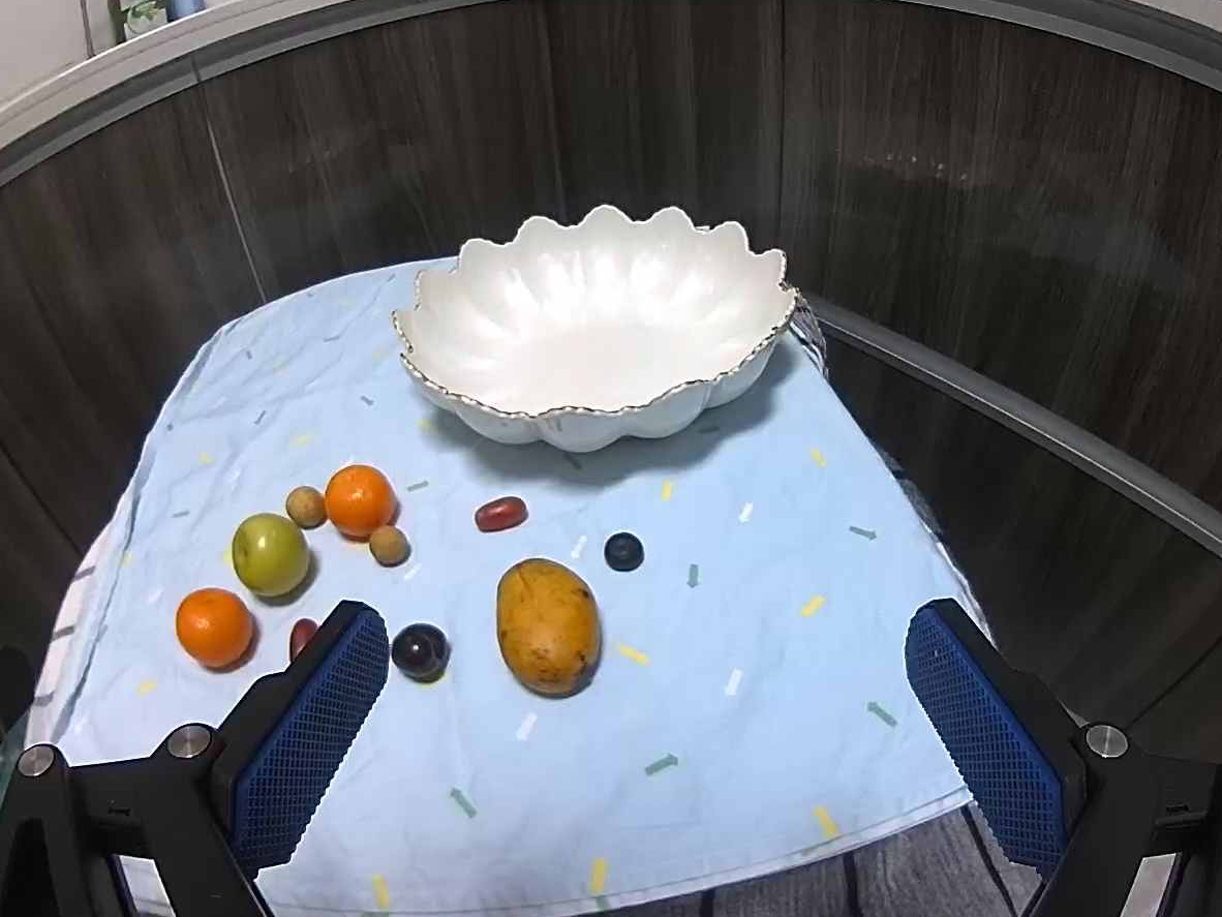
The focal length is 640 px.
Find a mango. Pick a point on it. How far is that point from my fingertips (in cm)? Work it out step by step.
Where the fingertips would meet: pixel (652, 594), depth ≈ 12.9 cm
Mango: pixel (547, 625), depth ≈ 27.1 cm
Forward = object depth - fingertip depth = 27.1 - 12.9 = 14.2 cm
Right of the fingertips ≈ -4.5 cm
Down from the fingertips ≈ 5.6 cm
Total distance = sqrt(forward^2 + right^2 + down^2) = sqrt(14.2^2 + (-4.5)^2 + 5.6^2) = 15.9 cm
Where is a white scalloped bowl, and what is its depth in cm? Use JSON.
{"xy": [597, 338], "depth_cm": 50.5}
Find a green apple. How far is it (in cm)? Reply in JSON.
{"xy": [270, 555], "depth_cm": 30.3}
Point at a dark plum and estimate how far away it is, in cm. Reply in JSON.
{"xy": [418, 649], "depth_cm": 27.7}
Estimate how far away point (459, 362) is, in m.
0.462
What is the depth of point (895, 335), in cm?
57.6
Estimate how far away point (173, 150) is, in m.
0.489
